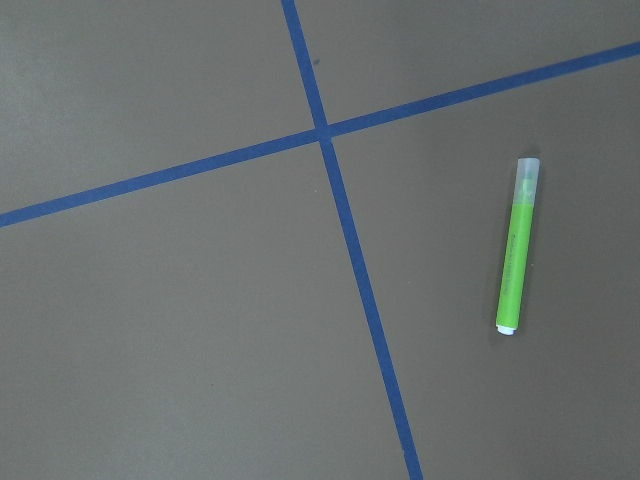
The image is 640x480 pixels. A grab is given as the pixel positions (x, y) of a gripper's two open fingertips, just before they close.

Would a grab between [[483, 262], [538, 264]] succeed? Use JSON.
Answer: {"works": true}

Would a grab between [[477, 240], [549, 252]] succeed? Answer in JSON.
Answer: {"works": true}

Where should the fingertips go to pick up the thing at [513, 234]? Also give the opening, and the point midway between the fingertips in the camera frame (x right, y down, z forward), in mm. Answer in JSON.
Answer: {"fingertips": [[489, 242], [538, 249]], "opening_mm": 38, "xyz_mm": [151, 3, 361]}

